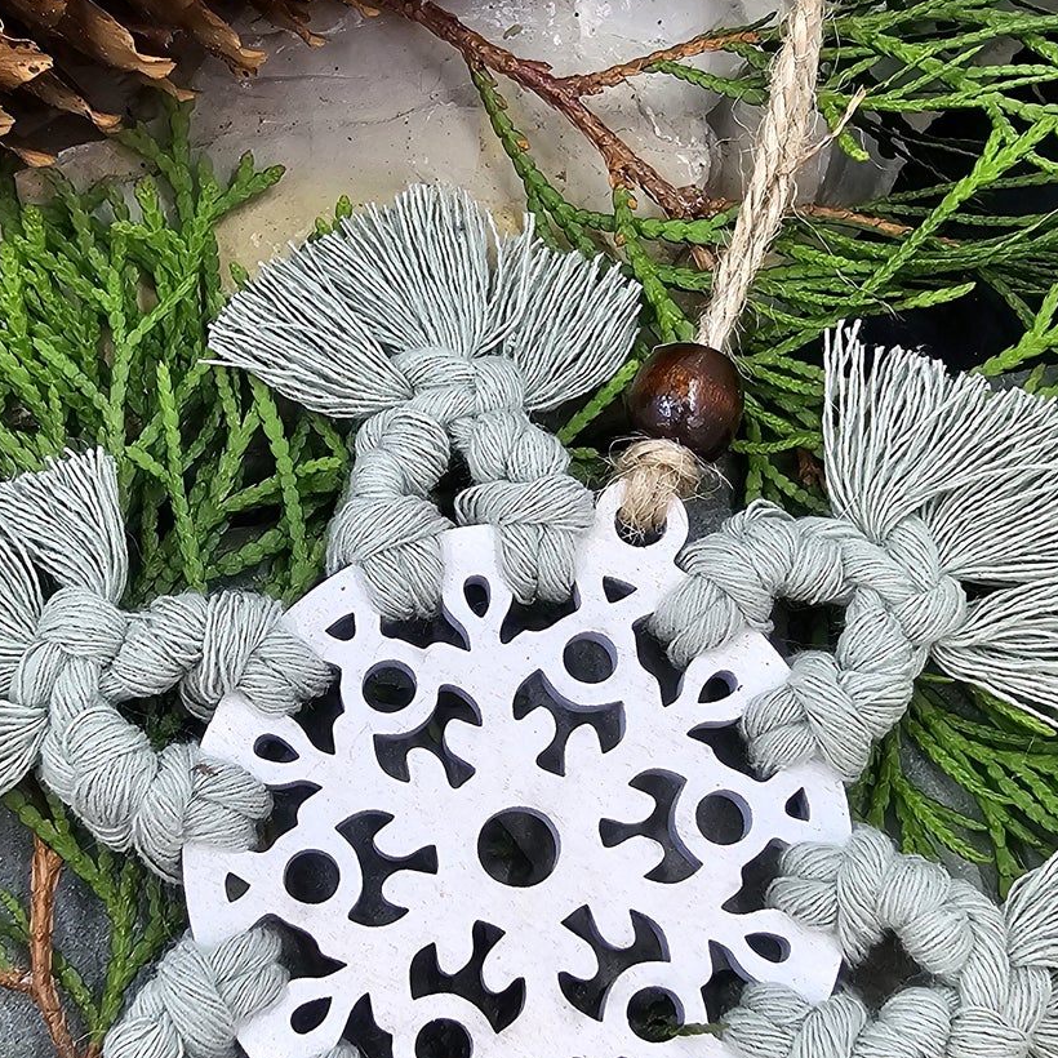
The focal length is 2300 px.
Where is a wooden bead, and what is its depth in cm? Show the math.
Location: (687, 398)
Edges: (640, 368), (738, 429)
Size in pixels = sqrt((738 - 640)**2 + (429 - 368)**2) = 115 px
Real size ~ 1.0 cm
Depth = focal length * real size / size in pixels = 2300 * 1.0 / 115 = 20.0 cm
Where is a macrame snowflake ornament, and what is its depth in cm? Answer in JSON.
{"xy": [530, 916], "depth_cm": 19.9}
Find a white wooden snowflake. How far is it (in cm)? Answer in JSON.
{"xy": [516, 853], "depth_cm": 21.0}
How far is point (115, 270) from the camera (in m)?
0.213
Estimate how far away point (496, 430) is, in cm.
20.5
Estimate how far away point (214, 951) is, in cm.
19.5
